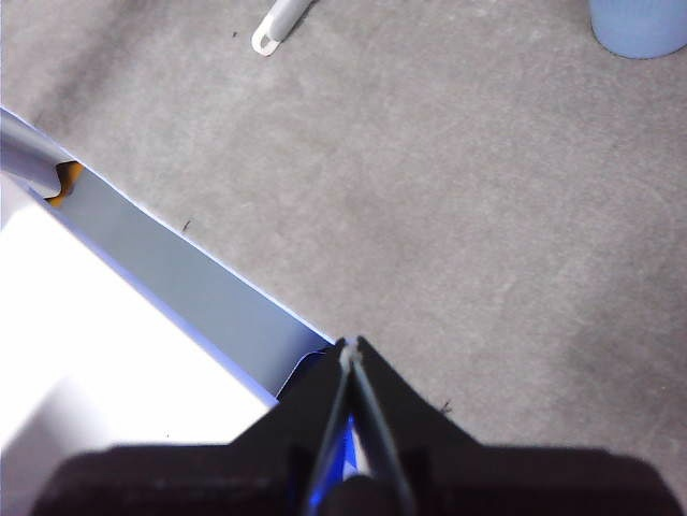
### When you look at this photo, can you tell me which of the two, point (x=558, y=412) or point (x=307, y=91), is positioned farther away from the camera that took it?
point (x=307, y=91)

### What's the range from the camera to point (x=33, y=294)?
38.8 centimeters

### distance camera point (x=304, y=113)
33.5 centimeters

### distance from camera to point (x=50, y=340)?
36.8 centimeters

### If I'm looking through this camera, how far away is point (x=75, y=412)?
34.2 centimeters

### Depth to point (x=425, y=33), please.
31.4 centimeters

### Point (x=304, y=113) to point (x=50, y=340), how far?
25.6 centimeters

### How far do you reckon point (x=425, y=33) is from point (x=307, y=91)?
8.7 centimeters

